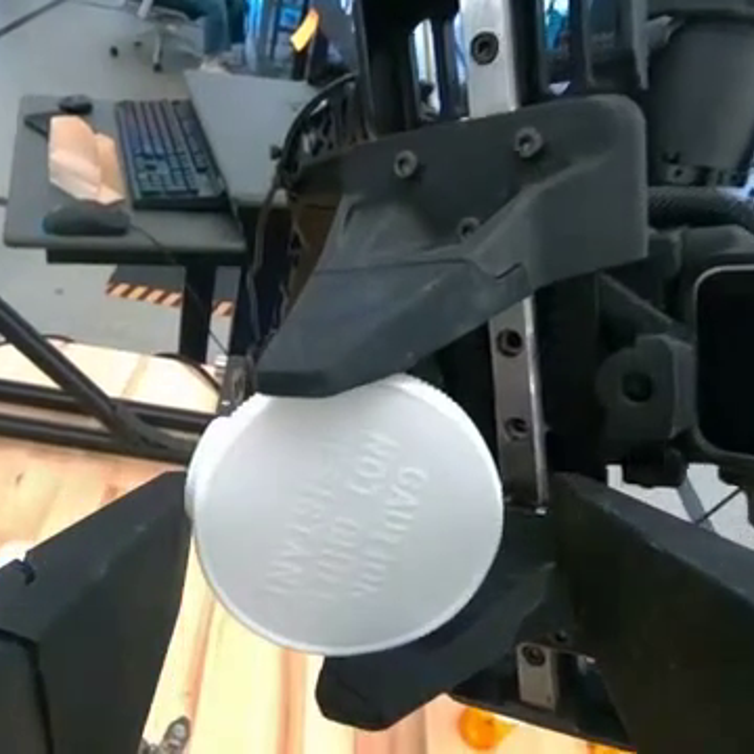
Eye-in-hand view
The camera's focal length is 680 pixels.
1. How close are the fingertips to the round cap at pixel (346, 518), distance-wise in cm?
1.5 centimeters.
